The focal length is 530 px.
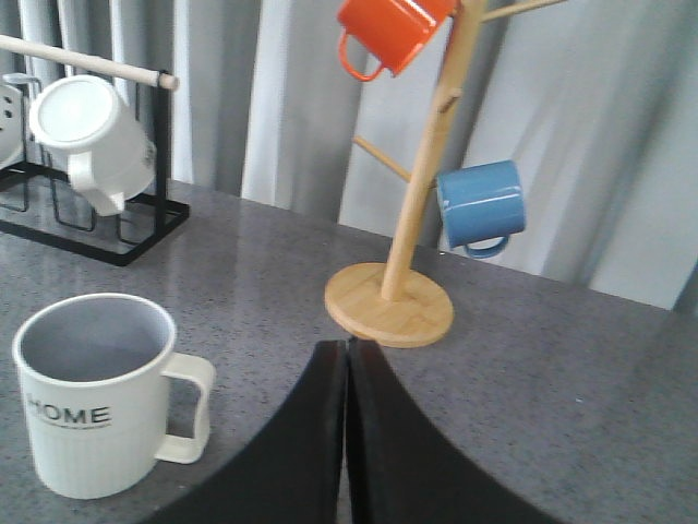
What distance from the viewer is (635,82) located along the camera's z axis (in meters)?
0.548

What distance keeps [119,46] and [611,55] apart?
0.561 m

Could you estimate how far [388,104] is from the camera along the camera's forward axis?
62.3cm

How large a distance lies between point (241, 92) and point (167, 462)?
46.5cm

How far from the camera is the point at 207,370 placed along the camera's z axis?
0.313 metres

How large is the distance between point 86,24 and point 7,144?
0.226 m

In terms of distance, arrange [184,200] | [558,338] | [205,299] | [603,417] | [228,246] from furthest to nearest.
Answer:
[184,200] > [228,246] > [558,338] > [205,299] > [603,417]

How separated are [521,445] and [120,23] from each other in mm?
634

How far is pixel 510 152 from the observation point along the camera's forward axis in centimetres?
59.1

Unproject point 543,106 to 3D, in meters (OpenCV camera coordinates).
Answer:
(0.197, -0.149, 0.557)

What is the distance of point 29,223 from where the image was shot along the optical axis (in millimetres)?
550

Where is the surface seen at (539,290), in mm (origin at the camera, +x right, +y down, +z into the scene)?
(216, 46, 621)

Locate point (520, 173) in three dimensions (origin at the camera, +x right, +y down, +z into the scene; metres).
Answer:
(0.187, -0.087, 0.597)

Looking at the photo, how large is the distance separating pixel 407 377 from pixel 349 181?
0.997 ft

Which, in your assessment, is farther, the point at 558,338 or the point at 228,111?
the point at 228,111

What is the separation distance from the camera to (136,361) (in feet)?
1.150

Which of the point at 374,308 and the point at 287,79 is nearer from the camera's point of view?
the point at 374,308

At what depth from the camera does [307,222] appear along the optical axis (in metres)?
0.674

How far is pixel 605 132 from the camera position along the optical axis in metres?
0.571

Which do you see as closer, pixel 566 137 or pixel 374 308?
pixel 374 308

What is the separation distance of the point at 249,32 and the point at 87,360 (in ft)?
1.458

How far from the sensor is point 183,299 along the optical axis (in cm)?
49.9

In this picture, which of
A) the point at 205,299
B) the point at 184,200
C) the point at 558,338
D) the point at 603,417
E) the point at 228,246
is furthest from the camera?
the point at 184,200
